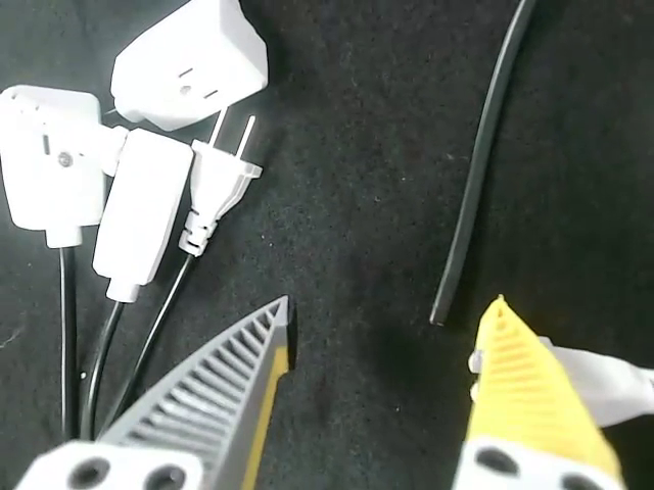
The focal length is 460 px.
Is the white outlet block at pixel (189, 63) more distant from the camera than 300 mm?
no
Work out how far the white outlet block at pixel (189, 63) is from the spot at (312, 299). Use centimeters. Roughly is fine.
~9 cm
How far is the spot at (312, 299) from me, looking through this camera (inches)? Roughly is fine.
Its depth is about 6 in.
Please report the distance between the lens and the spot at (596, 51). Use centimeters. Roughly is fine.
The camera is 13 cm from the spot at (596, 51).
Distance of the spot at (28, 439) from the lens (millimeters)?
I'd say 197 mm.
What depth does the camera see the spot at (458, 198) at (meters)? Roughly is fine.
Roughly 0.14 m from the viewpoint.
